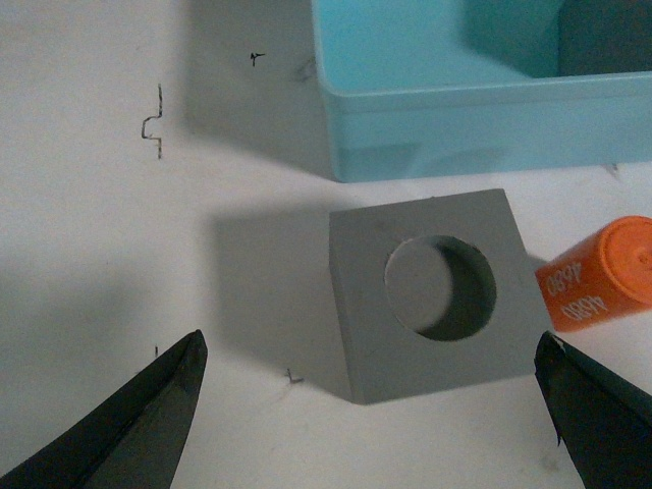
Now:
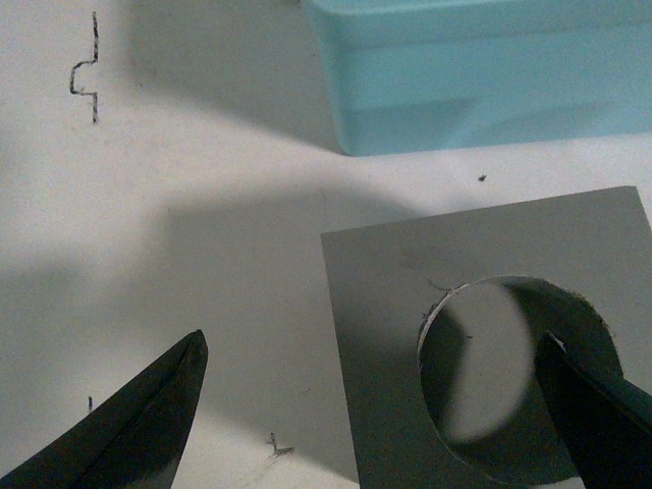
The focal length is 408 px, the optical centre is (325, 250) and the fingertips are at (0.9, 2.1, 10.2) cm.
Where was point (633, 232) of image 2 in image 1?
[502, 213]
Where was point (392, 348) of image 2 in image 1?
[370, 273]
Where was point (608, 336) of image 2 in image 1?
[489, 267]
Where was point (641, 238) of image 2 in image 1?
[506, 216]
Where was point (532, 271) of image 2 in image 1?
[447, 233]
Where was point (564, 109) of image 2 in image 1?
[477, 151]
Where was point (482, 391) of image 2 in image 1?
[423, 304]
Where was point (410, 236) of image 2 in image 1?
[379, 214]
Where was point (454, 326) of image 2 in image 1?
[406, 267]
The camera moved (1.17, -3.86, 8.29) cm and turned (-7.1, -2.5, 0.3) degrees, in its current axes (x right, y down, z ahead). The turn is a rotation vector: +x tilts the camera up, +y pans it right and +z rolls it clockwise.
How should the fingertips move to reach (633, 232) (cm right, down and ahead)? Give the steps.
Match in image 1: (502, 213)
Lens distortion: small
Without the rotation = (502, 213) rotated by (7.1, 2.5, -0.3) degrees = (527, 159)
Disparity in x = 527 - 633 = -106 px
Pixels from centre = 527 - 325 = 202 px
Depth = (focal length · move right - pixels from centre · move ahead) / disparity = (408 · 1.17 - 202 · 8.29) / (-106) = (477.36 - 1674.58) / (-106) = -1197.22 / (-106) = 11.3 cm
Right of the camera = (x - centre x) · depth / focal length = (633 - 325) · 11.3 / 408 = 8.5 cm
Down from the camera = (y - centre y) · depth / focal length = (232 - 250) · 11.3 / 408 = -0.5 cm
From the fingertips = (right, down, depth) - fingertips = (8.5, -0.5, 11.3) - (0.9, 2.1, 10.2) = (7.6, -2.6, 1.1) cm
Between the fingers? no
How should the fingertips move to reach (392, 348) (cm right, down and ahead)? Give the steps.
Match in image 1: (370, 273)
Lens distortion: small
Without the rotation = (370, 273) rotated by (7.1, 2.5, -0.3) degrees = (388, 222)
Disparity in y = 222 - 348 = -126 px
Pixels from centre = 222 - 250 = -28 px
Depth = (focal length · move down - pixels from centre · move ahead) / disparity = (408 · (-3.86) - (-28) · 8.29) / (-126) = (-1574.88 - (-232.12)) / (-126) = -1342.76 / (-126) = 10.7 cm
Right of the camera = (x - centre x) · depth / focal length = (392 - 325) · 10.7 / 408 = 1.8 cm
Down from the camera = (y - centre y) · depth / focal length = (348 - 250) · 10.7 / 408 = 2.6 cm
From the fingertips = (right, down, depth) - fingertips = (1.8, 2.6, 10.7) - (0.9, 2.1, 10.2) = (0.9, 0.5, 0.5) cm
Between the fingers? yes
